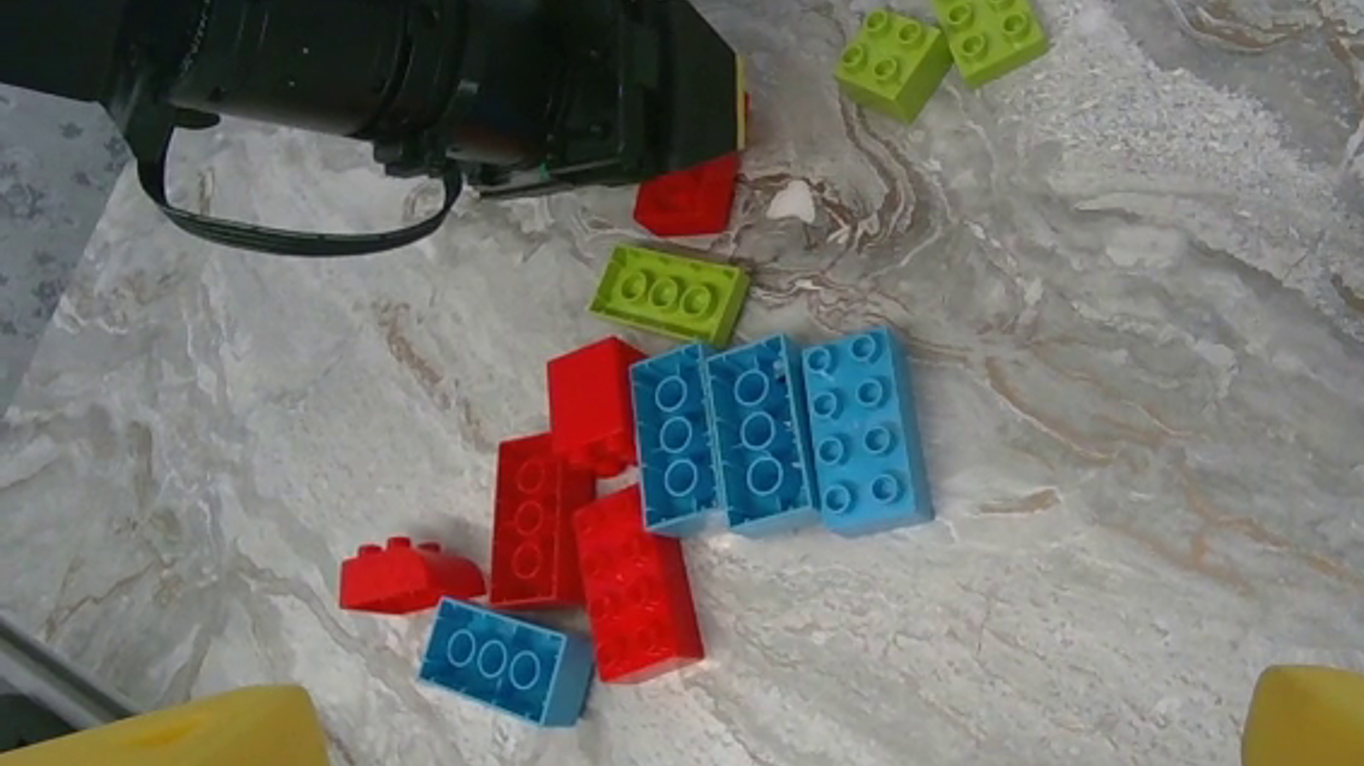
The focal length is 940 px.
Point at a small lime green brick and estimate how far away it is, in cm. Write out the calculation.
Location: (683, 297)
Edge pixels: (661, 334), (678, 256)
Size in pixels = sqrt((678 - 661)^2 + (334 - 256)^2) = 80 px
True size: about 3.2 cm
Distance from the camera = focal length * true size / size in pixels = 940 * 3.2 / 80 = 37.6 cm
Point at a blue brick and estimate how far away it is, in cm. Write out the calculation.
Location: (526, 670)
Edge pixels: (496, 707), (520, 621)
Size in pixels = sqrt((520 - 496)^2 + (707 - 621)^2) = 89 px
True size: about 3.1 cm
Distance from the camera = focal length * true size / size in pixels = 940 * 3.1 / 89 = 32.7 cm
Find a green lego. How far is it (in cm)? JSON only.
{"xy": [994, 32], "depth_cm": 34.3}
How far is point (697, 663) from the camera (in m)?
0.326
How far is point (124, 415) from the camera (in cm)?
53.6
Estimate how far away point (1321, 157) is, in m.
0.286
